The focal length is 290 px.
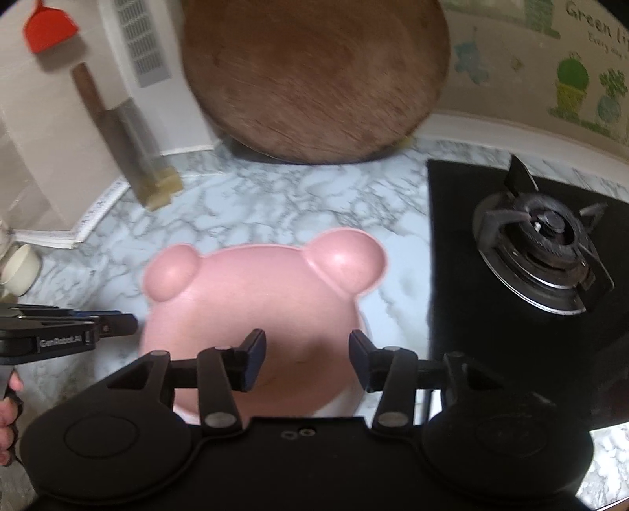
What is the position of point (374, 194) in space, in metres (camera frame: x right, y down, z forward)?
(0.091, -0.100, 0.390)

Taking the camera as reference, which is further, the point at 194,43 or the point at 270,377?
the point at 194,43

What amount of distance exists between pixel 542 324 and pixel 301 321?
0.790 feet

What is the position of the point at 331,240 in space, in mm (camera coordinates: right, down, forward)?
(20, -23, 257)

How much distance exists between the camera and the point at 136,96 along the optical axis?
0.394 m

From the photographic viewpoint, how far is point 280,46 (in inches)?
11.89

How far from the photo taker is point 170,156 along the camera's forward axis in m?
0.485

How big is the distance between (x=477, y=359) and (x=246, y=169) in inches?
17.73

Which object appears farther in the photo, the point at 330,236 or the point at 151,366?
the point at 330,236

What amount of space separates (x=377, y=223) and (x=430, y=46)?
9.67 inches

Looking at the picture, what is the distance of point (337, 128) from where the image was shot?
0.395m

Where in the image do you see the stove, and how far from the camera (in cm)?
(542, 256), 23.8 cm

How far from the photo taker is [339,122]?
0.385 meters

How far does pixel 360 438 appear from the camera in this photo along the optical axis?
5.2cm

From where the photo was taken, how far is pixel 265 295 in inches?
10.42

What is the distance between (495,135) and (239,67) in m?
0.453

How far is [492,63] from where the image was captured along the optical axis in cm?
32.7

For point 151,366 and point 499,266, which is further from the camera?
point 499,266
